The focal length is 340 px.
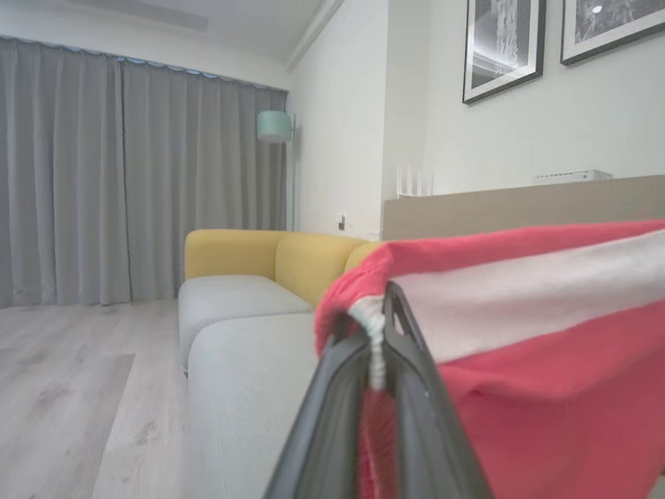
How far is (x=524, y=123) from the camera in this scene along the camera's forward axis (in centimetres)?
130.1

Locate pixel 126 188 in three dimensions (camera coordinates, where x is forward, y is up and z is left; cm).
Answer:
(305.7, 50.8, 172.3)

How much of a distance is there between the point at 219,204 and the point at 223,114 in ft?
2.756

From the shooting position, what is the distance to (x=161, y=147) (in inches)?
123.78

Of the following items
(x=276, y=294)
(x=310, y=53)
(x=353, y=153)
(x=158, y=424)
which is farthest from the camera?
(x=310, y=53)

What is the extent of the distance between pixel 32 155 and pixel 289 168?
201.3 centimetres

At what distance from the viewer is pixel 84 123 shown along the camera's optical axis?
2.906 metres

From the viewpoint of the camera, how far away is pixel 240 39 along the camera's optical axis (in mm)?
3124

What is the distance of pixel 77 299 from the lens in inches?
116.36

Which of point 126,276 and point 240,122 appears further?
point 240,122

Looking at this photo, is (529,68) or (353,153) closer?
(529,68)

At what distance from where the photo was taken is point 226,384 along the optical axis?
0.830 metres

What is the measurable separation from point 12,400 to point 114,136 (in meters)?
2.262

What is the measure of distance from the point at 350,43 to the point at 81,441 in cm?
237.7

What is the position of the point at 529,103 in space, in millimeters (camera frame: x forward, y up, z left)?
(1279, 584, -782)

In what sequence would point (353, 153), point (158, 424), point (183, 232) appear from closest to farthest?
point (158, 424)
point (353, 153)
point (183, 232)

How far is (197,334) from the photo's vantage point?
1305mm

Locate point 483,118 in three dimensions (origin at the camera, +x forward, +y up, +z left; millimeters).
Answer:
(1499, 603, -687)

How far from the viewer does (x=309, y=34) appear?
276.9 cm

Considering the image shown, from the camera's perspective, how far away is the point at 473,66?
150.9 cm

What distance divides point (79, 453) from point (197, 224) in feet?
7.901

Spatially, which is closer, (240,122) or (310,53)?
(310,53)

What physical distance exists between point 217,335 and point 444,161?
4.411 feet
